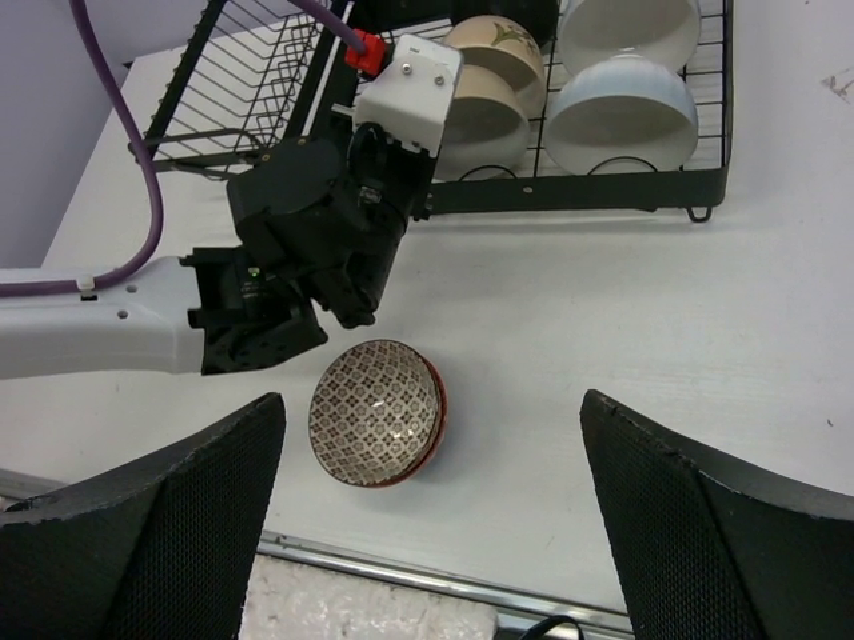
width of the white bowl at [627, 107] = 10.8 centimeters.
depth to the dish rack at [264, 76] = 71.4 centimeters.
